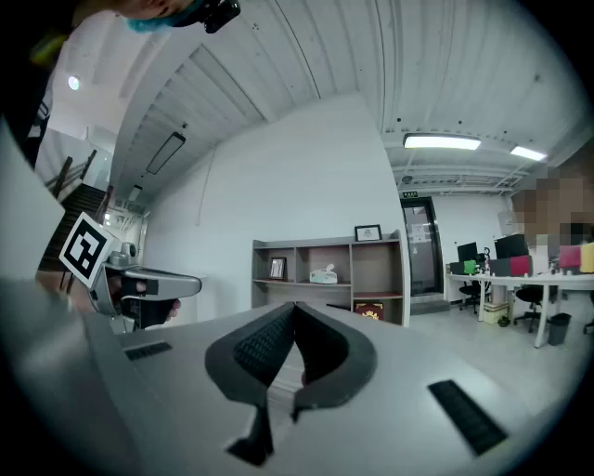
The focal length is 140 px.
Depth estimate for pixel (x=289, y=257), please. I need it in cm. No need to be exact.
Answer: Pixel (x=289, y=257) appears at a camera distance of 96 cm.
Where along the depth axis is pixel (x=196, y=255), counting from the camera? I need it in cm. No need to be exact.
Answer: Measured from the camera, pixel (x=196, y=255) is 140 cm away.
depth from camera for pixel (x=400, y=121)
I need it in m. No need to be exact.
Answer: Pixel (x=400, y=121) has a depth from the camera of 1.28 m.
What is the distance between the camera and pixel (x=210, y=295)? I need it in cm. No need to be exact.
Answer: Pixel (x=210, y=295) has a depth from the camera of 120 cm.
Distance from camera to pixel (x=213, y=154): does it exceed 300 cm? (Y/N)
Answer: N
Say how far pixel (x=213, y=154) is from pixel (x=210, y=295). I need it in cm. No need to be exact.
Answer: A string stretched from pixel (x=213, y=154) to pixel (x=210, y=295) would measure 191 cm.
